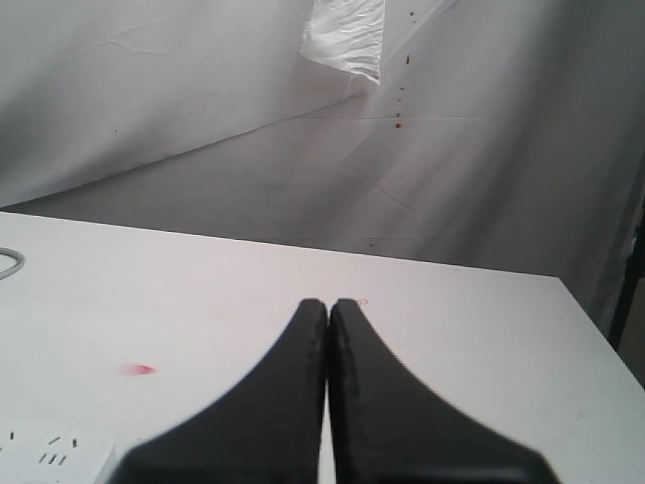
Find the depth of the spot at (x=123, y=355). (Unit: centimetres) approximately 46.9 cm
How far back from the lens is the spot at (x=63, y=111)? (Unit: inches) approximately 36.5 in
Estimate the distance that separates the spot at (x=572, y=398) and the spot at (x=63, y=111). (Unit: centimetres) approximately 92.2 cm
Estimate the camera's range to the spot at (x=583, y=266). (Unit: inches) approximately 44.1 in
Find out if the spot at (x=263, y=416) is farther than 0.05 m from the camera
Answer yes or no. yes
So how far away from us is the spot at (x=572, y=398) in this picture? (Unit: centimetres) approximately 48.1 cm
